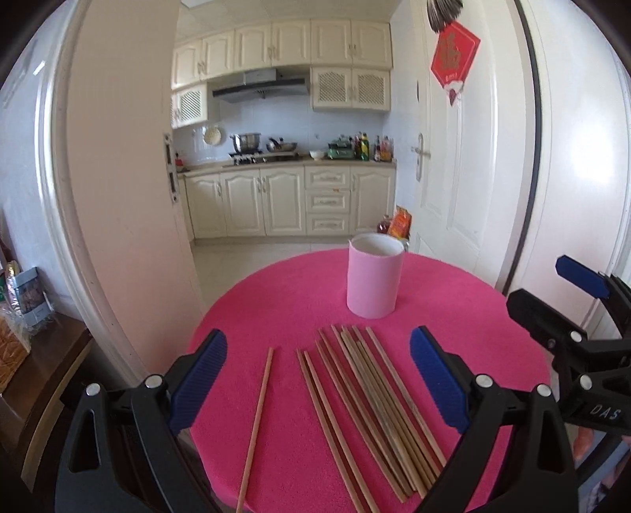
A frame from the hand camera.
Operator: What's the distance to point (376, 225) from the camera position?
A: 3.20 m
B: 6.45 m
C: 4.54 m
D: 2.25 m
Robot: D: 2.25 m
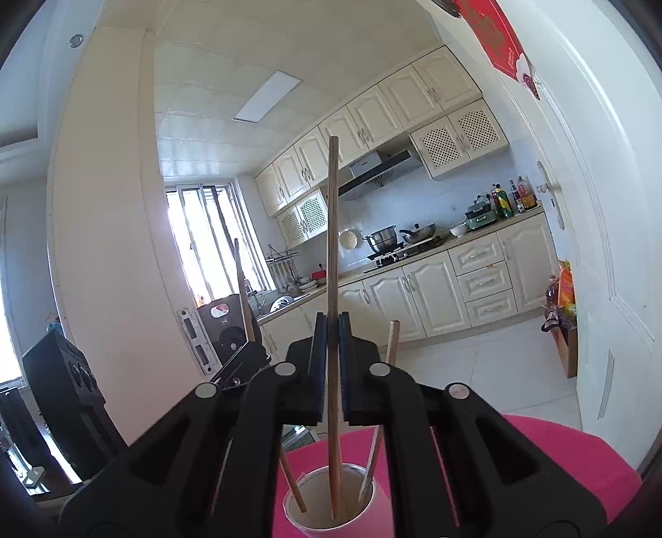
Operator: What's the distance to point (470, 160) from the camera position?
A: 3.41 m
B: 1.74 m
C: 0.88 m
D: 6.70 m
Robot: B: 1.74 m
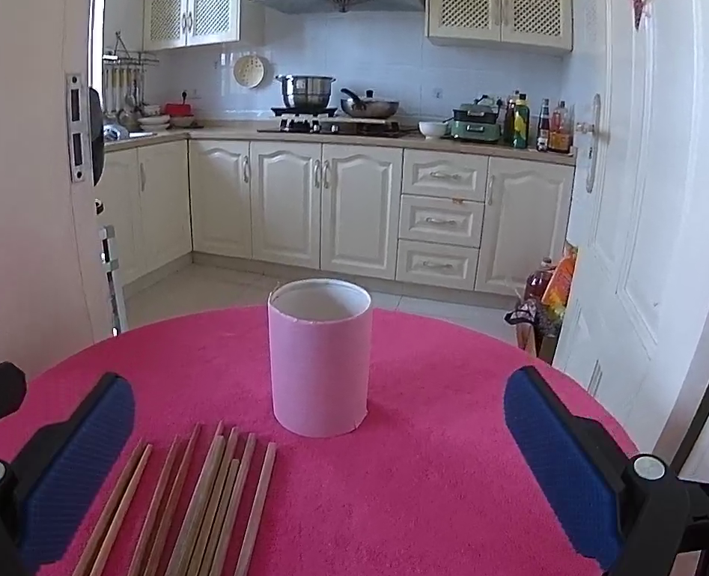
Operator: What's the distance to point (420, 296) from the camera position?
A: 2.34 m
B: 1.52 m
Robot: A: 2.34 m
